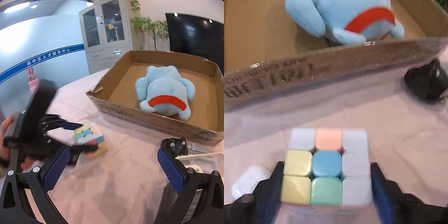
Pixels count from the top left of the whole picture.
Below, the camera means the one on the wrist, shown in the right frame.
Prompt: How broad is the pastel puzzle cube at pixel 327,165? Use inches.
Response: approximately 0.7 inches

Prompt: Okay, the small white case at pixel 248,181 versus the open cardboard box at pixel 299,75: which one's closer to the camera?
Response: the small white case

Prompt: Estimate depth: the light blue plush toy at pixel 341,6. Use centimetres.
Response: approximately 18.2 centimetres

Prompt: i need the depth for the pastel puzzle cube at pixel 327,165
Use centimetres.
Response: approximately 10.4 centimetres

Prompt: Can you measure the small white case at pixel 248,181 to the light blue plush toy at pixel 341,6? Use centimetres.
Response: approximately 22.4 centimetres

